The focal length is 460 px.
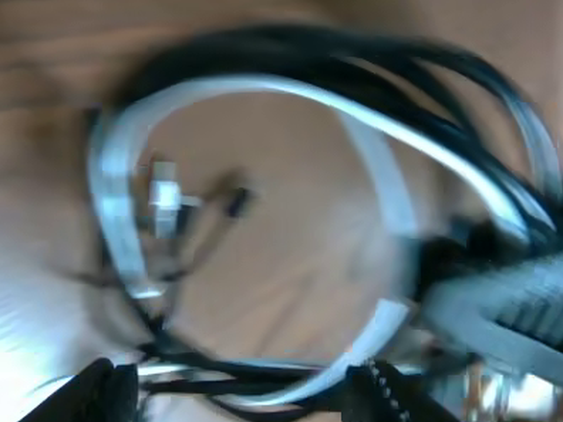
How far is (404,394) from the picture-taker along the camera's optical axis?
0.259 feet

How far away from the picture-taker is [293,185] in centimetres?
35.6

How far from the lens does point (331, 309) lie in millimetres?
410

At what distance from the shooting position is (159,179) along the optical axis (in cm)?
27.2

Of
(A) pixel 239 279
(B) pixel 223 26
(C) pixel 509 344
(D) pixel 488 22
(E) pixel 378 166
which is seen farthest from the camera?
(D) pixel 488 22

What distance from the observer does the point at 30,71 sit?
21.4cm

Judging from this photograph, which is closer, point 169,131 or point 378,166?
point 169,131

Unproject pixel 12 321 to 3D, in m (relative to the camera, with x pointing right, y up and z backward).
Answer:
(-0.135, -0.056, -0.219)

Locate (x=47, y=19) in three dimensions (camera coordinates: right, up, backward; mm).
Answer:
(-114, 94, -218)

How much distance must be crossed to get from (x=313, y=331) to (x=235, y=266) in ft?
0.373

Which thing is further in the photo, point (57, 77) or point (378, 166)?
point (378, 166)

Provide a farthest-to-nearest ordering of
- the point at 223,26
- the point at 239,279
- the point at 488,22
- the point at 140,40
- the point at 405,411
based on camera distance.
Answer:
the point at 488,22 > the point at 239,279 > the point at 223,26 > the point at 140,40 > the point at 405,411

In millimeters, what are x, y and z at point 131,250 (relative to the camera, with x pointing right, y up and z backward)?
(-88, -23, -263)

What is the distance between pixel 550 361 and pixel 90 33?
240 mm

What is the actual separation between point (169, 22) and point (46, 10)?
0.071m

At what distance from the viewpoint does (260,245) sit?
1.112ft

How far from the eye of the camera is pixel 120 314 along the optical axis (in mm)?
262

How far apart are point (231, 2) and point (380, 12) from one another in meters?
0.170

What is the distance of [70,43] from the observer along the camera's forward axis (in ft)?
0.744

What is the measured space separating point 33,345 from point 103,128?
12.0 cm

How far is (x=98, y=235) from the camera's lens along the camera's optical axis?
0.811ft

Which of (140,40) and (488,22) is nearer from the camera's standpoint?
(140,40)

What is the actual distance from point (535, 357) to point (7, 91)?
23.0cm
